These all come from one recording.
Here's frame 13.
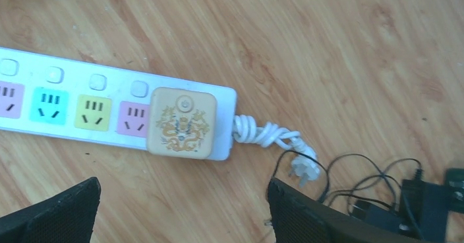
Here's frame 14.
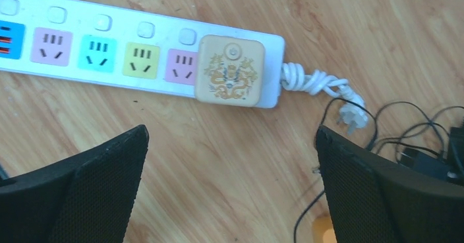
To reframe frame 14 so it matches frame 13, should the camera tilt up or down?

up

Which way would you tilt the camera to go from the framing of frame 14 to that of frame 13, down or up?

up

